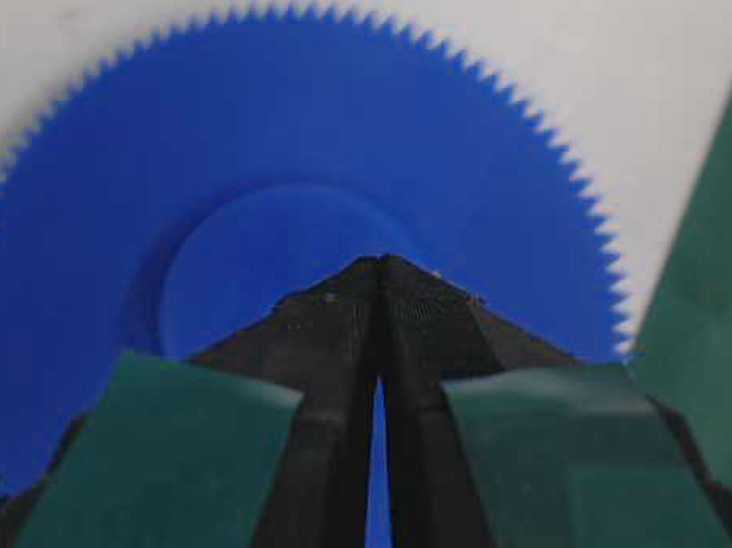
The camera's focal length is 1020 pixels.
Of the spot at pixel column 197, row 512 and the spot at pixel column 131, row 192, the one nearer the lens is the spot at pixel column 197, row 512.
The spot at pixel column 96, row 484 sits 0.072 m from the camera.
The spot at pixel column 175, row 149 is at a depth of 0.218 m.
The distance between the camera and the spot at pixel column 425, row 329 comes out to 0.110 m.
The camera is separated from the spot at pixel column 175, row 264 by 0.216 m.
The distance from the spot at pixel column 131, row 192 to the spot at pixel column 130, row 230 is 0.008 m.
The estimated depth of the spot at pixel column 130, row 230 from the camera is 0.215 m.
